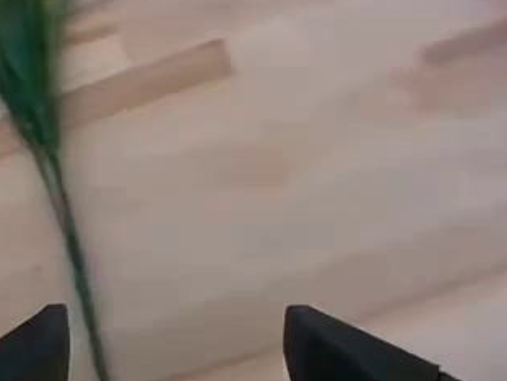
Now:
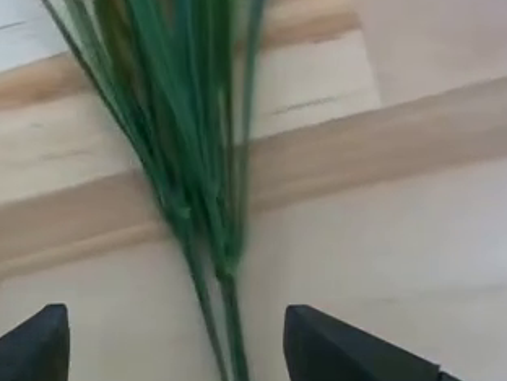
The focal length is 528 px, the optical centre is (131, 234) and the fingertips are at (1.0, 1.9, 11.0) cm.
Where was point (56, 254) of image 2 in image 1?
out of view
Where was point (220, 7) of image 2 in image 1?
[37, 24]
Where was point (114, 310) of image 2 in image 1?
out of view
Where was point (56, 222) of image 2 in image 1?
out of view
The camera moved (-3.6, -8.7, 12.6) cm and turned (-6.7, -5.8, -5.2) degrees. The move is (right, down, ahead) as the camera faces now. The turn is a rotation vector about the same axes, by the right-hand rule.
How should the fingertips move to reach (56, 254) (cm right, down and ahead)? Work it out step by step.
In image 1: out of view, so can't triangulate
Depth ≈ 17.3 cm
Right of the camera = (x - centre x) · depth / focal length = (56 - 131) · 17.3 / 528 = -2.5 cm
Down from the camera = (y - centre y) · depth / focal length = (254 - 234) · 17.3 / 528 = 0.7 cm
From the fingertips = (right, down, depth) - fingertips = (-2.5, 0.7, 17.3) - (1.0, 1.9, 11.0) = (-3.5, -1.2, 6.3) cm
Would the fingertips close on that exact spot? no
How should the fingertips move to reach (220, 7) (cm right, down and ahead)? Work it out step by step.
In image 1: (37, 24)
Lens distortion: small
Without the rotation = (37, 24) rotated by (6.7, 5.8, 5.2) degrees = (111, -54)
Parallax in x = 111 - 220 = -109 px
Pixels from centre = 111 - 131 = -20 px
Depth = (focal length · move right - pixels from centre · move ahead) / parallax = (528 · (-3.6) - (-20) · 12.6) / (-109) = (-1900.8 - (-252)) / (-109) = -1648.8 / (-109) = 15.1 cm
Right of the camera = (x - centre x) · depth / focal length = (220 - 131) · 15.1 / 528 = 2.5 cm
Down from the camera = (y - centre y) · depth / focal length = (7 - 234) · 15.1 / 528 = -6.5 cm
From the fingertips = (right, down, depth) - fingertips = (2.5, -6.5, 15.1) - (1.0, 1.9, 11.0) = (1.5, -8.4, 4.1) cm
Would the fingertips close on that exact spot? no
